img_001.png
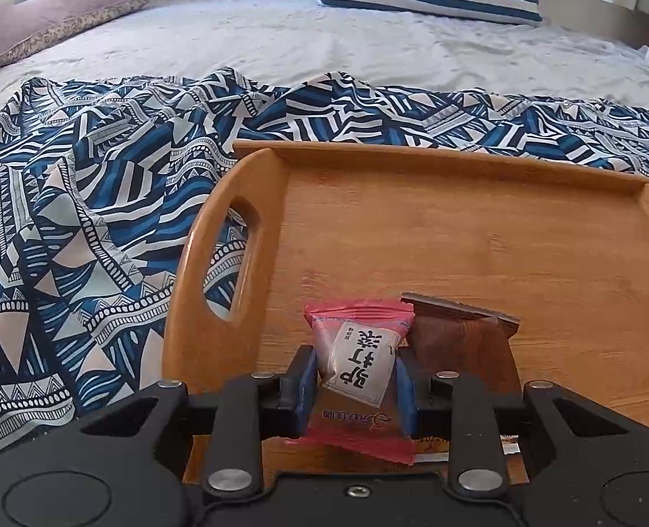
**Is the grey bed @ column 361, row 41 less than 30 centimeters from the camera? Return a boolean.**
false

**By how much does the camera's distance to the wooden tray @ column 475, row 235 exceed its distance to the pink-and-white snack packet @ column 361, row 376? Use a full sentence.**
Relative to the pink-and-white snack packet @ column 361, row 376, the wooden tray @ column 475, row 235 is further back by 10.7 centimeters.

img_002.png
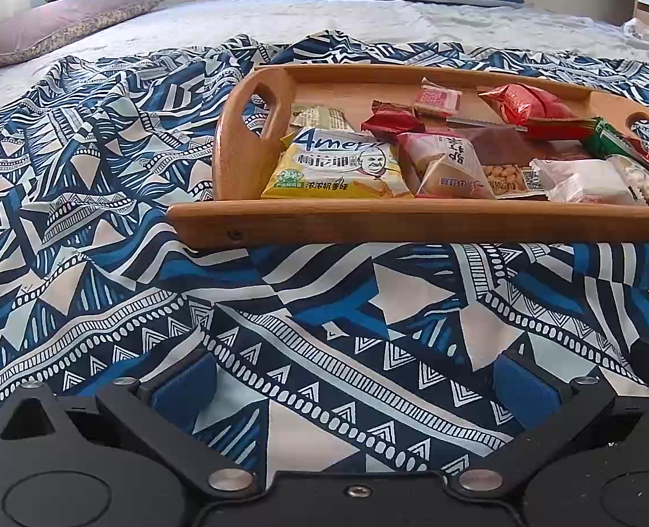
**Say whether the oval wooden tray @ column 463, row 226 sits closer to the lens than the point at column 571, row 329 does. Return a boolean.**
false

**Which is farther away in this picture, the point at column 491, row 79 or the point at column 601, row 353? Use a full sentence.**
Out of the point at column 491, row 79 and the point at column 601, row 353, the one further from the camera is the point at column 491, row 79.

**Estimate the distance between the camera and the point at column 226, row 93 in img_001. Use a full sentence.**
The point at column 226, row 93 in img_001 sits 42.5 centimeters from the camera.

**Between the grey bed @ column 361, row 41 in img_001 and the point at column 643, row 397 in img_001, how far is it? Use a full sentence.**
The vector from the point at column 643, row 397 in img_001 to the grey bed @ column 361, row 41 in img_001 has a length of 68.0 centimeters.

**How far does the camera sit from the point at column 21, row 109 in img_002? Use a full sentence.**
The point at column 21, row 109 in img_002 appears at a camera distance of 38.1 centimeters.

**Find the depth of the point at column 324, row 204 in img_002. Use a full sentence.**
Measured from the camera, the point at column 324, row 204 in img_002 is 18.3 centimeters away.

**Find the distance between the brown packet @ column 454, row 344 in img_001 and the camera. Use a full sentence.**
The camera depth at the brown packet @ column 454, row 344 in img_001 is 15.6 centimeters.

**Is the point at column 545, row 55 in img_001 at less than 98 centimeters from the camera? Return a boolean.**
true

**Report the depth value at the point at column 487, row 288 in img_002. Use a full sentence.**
The camera is separated from the point at column 487, row 288 in img_002 by 16.7 centimeters.

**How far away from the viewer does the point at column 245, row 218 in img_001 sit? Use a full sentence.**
Relative to the camera, the point at column 245, row 218 in img_001 sits at a depth of 23.9 centimeters.

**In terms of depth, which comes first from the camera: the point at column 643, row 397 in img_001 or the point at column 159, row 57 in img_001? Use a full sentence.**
Between the point at column 159, row 57 in img_001 and the point at column 643, row 397 in img_001, the nearer to the camera turns out to be the point at column 643, row 397 in img_001.

